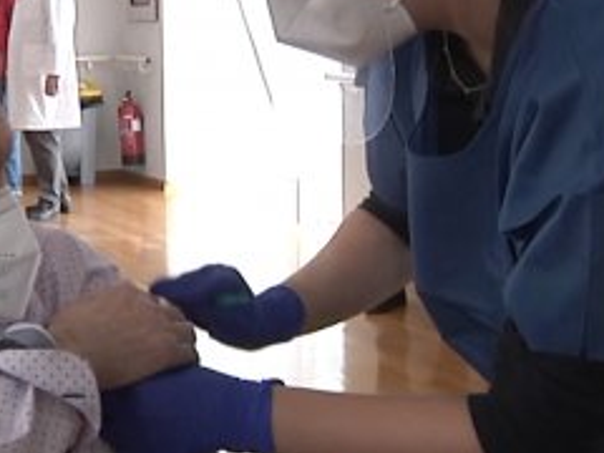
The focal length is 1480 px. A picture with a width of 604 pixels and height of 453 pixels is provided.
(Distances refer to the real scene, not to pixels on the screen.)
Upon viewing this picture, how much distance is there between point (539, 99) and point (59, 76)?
7003 mm

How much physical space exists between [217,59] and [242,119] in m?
0.58

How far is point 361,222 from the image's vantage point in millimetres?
1461

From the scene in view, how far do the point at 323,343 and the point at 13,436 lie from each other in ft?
12.4

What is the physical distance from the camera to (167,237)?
23.4 ft

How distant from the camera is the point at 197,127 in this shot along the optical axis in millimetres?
9451

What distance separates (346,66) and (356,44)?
11 centimetres

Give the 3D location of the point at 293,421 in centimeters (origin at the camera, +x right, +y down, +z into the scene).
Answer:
(-1, 14, 105)

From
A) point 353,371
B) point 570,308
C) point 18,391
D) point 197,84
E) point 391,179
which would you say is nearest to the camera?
point 570,308

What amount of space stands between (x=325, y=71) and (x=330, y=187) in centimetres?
470

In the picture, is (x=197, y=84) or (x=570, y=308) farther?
(x=197, y=84)

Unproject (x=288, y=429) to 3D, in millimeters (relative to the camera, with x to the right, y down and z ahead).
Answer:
(-10, 143, 1048)

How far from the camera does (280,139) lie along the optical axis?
204 centimetres

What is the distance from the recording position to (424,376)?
4399 mm

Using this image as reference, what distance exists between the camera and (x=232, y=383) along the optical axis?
1.10 m

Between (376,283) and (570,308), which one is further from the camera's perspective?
(376,283)

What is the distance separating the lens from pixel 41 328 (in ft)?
3.82

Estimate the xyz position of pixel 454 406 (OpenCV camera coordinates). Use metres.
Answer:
(0.10, 0.12, 1.02)

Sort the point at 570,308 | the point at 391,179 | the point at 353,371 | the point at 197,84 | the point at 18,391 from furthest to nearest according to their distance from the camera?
the point at 197,84
the point at 353,371
the point at 391,179
the point at 18,391
the point at 570,308

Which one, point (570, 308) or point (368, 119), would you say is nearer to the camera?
point (570, 308)

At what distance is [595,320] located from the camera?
3.06 ft

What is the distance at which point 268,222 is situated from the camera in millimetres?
7593

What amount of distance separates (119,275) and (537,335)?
568mm
